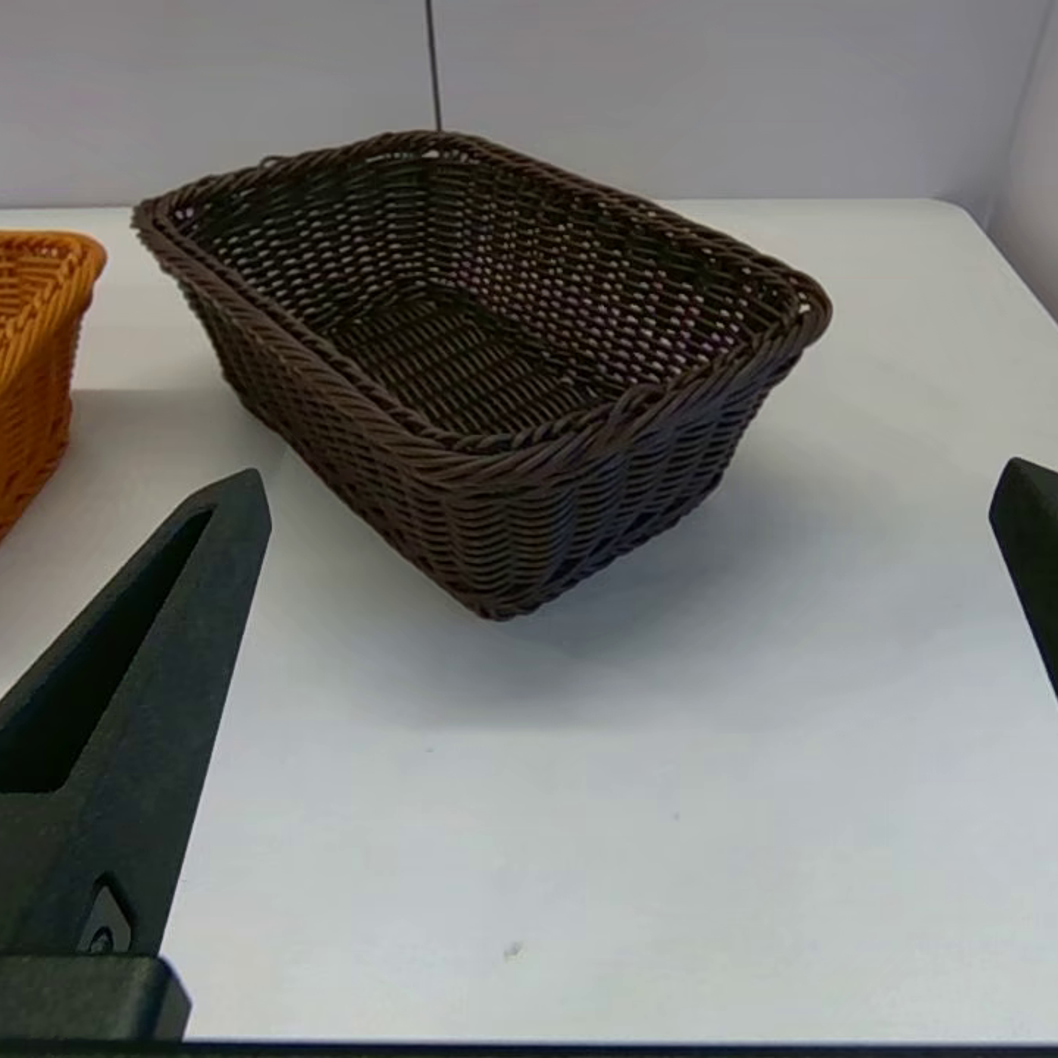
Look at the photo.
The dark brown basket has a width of 19.6 cm.
